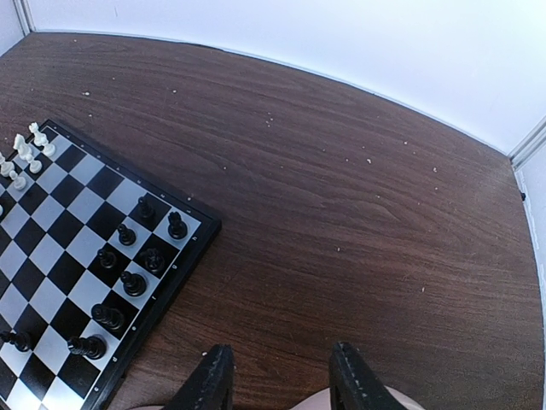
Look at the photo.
At what distance from the camera does the surface at (x=157, y=210) appear?
around 256 mm

How far away does the surface at (x=242, y=25) sit from the point where this was shot?
around 425 mm

Tell me how far into the scene the surface at (x=126, y=248) sits, measured from the camera.
around 230 mm

Can you tell me which is farther away, the surface at (x=306, y=67) or the surface at (x=155, y=155)?
the surface at (x=306, y=67)

